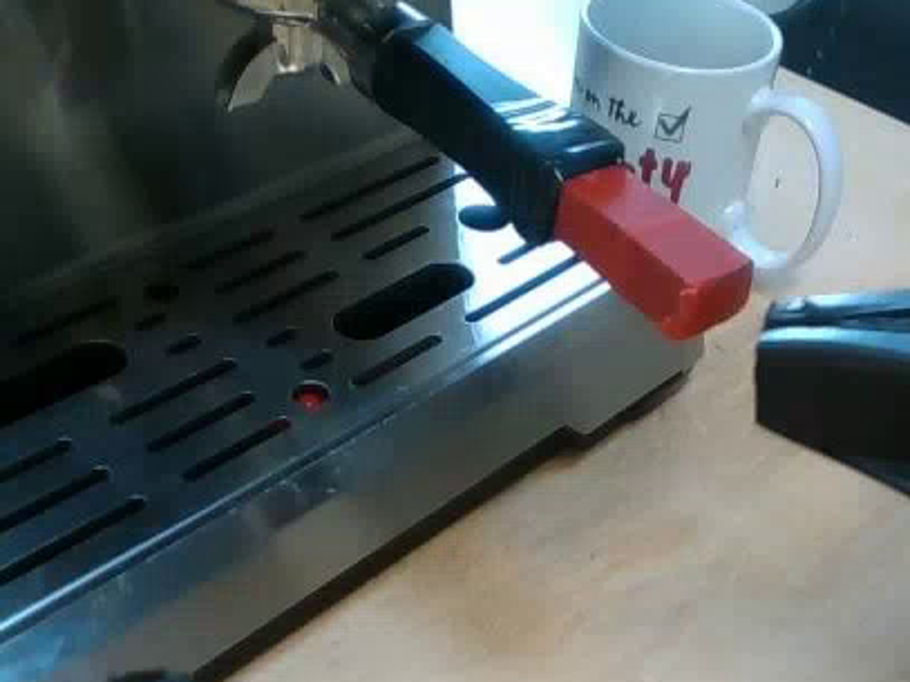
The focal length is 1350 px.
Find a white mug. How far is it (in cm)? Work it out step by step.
Location: (689, 95)
Edges: (590, 0), (836, 211)
Size in pixels = √((836 − 590)² + (211 − 0)²) = 324 px
Physical size ≈ 13.1 cm
Depth = focal length × physical size / size in pixels = 1350 × 13.1 / 324 = 54.6 cm
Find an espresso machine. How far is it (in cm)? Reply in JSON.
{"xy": [222, 298], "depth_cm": 43.0}
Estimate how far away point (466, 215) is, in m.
0.489
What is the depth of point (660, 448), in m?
0.491
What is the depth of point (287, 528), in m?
0.368
